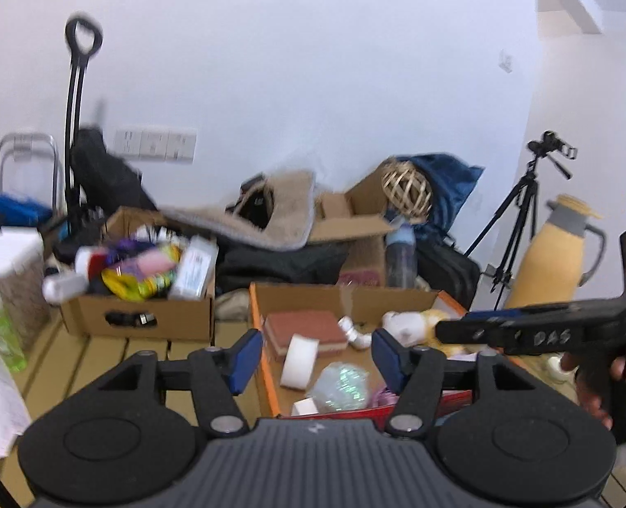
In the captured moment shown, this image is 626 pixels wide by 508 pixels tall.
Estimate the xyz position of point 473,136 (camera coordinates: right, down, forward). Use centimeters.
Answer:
(65.9, -48.9, 107.2)

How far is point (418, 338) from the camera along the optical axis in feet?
1.398

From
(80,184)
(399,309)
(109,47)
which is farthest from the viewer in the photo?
(109,47)

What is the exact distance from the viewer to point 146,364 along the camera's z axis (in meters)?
0.082

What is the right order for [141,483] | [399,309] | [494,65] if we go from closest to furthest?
1. [141,483]
2. [399,309]
3. [494,65]

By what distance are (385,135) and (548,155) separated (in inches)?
25.09

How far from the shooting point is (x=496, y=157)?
1.147m

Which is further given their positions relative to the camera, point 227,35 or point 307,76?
point 307,76

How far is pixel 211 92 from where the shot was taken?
777mm

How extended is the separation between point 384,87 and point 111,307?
3.258 feet

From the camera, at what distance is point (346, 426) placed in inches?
2.30

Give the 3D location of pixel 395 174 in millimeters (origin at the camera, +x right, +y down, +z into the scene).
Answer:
(255, -250, 910)

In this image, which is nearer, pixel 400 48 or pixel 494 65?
pixel 400 48

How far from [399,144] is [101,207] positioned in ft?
3.095

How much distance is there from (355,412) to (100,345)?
32.4 centimetres

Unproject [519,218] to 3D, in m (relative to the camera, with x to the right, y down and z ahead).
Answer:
(0.776, -0.140, 0.961)

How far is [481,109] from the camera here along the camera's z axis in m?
1.036

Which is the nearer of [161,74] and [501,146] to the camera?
[161,74]

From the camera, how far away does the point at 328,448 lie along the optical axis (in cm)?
5.1

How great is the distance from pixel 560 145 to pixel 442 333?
3.847ft

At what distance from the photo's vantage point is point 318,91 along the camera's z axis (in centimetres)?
86.3

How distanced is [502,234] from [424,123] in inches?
28.72

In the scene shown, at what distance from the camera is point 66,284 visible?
268 millimetres
